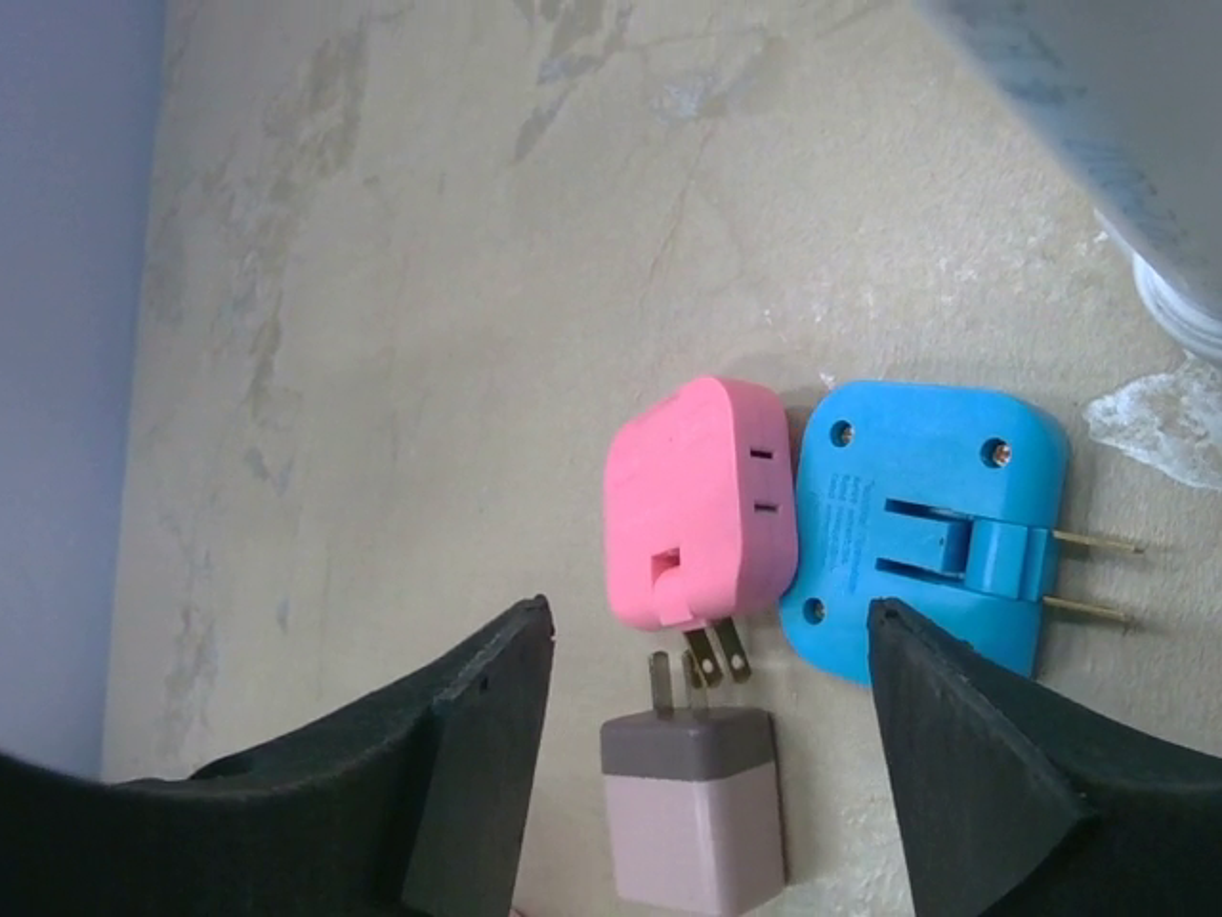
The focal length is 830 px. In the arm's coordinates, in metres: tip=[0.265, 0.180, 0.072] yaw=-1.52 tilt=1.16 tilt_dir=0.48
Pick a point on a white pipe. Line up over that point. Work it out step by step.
White pipe: at (1137, 62)
Where the gripper would land: (849, 615)
Gap right in the picture ≈ 0.091 m
Gap up in the picture ≈ 0.035 m
Picture right, in the arm's axes = (cos(yaw), sin(yaw)) = (cos(-1.52), sin(-1.52)) = (0.051, -0.999)
Picture up, in the arm's axes = (-sin(yaw), cos(yaw)) = (0.999, 0.051)
Move = gap right × picture right + gap up × picture up = 0.091 × (0.051, -0.999) + 0.035 × (0.999, 0.051) = (0.040, -0.089) m
Target = tip + move = (0.265, 0.180) + (0.040, -0.089) = (0.305, 0.091) m
Length of the move = √(0.040² + (-0.089)²) = 0.098 m
Lined up before the move (within 0.02 m)? 0.098 ≥ 0.02, so no
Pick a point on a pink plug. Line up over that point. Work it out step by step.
Pink plug: at (697, 463)
Where the gripper would land: (849, 615)
Gap right in the picture ≈ -0.032 m
Gap up in the picture ≈ 0.036 m
Picture right, in the arm's axes = (cos(yaw), sin(yaw)) = (cos(-1.52), sin(-1.52)) = (0.051, -0.999)
Picture up, in the arm's axes = (-sin(yaw), cos(yaw)) = (0.999, 0.051)
Move = gap right × picture right + gap up × picture up = -0.032 × (0.051, -0.999) + 0.036 × (0.999, 0.051) = (0.034, 0.034) m
Target = tip + move = (0.265, 0.180) + (0.034, 0.034) = (0.299, 0.214) m
Length of the move = √(0.034² + 0.034²) = 0.048 m
Lined up before the move (within 0.02 m)? 0.048 ≥ 0.02, so no
